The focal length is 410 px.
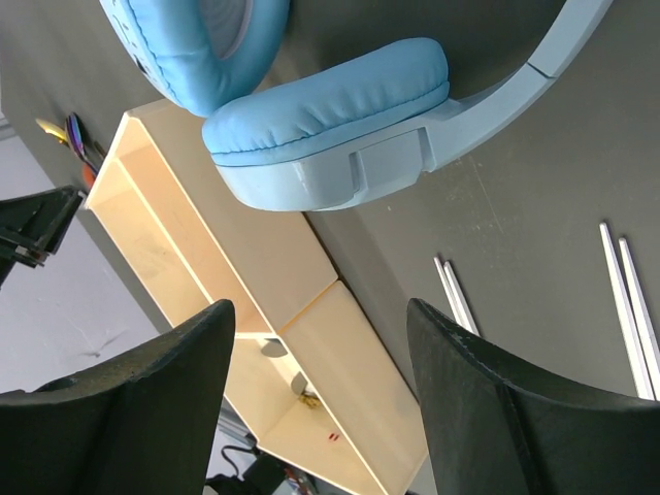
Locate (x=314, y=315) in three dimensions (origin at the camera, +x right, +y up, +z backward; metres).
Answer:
(-0.011, -0.046, -0.290)

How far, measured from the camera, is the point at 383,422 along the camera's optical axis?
12.23 inches

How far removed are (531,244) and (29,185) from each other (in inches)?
36.58

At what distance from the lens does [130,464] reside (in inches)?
2.74

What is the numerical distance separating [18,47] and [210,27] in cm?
51.6

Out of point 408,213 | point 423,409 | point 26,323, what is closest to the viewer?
point 423,409

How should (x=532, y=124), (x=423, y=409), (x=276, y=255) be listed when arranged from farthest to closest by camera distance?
(x=276, y=255), (x=532, y=124), (x=423, y=409)

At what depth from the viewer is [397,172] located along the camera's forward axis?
14.4cm

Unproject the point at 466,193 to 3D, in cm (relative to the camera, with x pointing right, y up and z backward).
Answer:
(7.1, 3.0, -20.8)

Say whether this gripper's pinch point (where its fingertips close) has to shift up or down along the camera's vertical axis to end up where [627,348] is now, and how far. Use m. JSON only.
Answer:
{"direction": "down", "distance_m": 0.027}

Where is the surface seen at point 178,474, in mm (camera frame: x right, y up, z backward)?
(-35, -51, -92)

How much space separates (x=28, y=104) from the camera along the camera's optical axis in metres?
0.623

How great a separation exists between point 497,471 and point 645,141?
5.56 inches

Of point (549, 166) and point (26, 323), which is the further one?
point (26, 323)

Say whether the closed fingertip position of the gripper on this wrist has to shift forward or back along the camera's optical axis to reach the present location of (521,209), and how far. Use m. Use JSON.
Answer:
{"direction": "forward", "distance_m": 0.045}

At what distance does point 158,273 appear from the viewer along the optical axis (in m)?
0.439

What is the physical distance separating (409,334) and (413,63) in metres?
0.092

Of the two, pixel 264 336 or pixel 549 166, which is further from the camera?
pixel 264 336

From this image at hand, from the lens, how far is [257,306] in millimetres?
266

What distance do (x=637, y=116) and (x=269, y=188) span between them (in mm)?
138

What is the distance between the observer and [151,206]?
0.310 m

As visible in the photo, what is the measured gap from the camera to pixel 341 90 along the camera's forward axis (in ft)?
0.419

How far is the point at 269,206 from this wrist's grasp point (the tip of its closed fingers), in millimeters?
46

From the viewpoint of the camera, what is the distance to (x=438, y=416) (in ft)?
0.352

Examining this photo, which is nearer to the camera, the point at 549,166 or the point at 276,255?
the point at 549,166

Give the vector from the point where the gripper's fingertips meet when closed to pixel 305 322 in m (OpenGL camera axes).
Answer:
(-0.013, -0.030, -0.135)

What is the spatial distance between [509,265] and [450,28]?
120 millimetres
